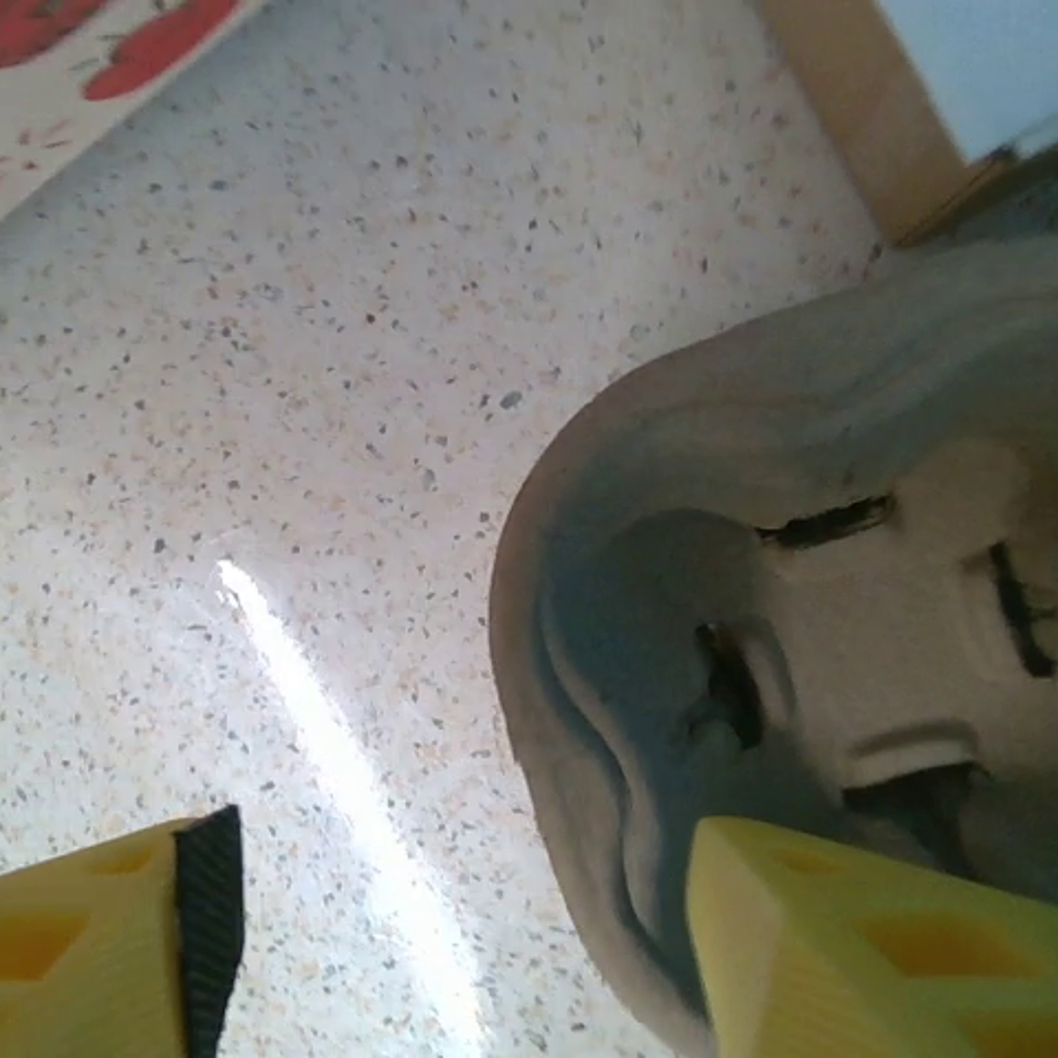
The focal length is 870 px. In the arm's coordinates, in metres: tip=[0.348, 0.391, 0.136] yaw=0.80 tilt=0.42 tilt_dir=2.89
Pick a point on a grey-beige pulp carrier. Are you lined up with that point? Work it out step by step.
Grey-beige pulp carrier: pixel (774, 618)
Spot straight below the gripper: (500, 770)
Error right in the image ≈ 0.041 m
Error up in the image ≈ 0.015 m
Image right, in the arm's axes = (cos(yaw), sin(yaw)) = (cos(0.80), sin(0.80)) = (0.697, 0.717)
Image up, in the arm's axes = (-sin(yaw), cos(yaw)) = (-0.717, 0.697)
Move = error right * image right + error up * image up = 0.041 * (0.697, 0.717) + 0.015 * (-0.717, 0.697) = (0.018, 0.040) m
Goal = tip + move = (0.348, 0.391) + (0.018, 0.040) = (0.366, 0.431) m
Distance to move = sqrt(0.018^2 + 0.040^2) = 0.044 m
Lined up (within 0.02 m)? 0.044 >= 0.02, so no
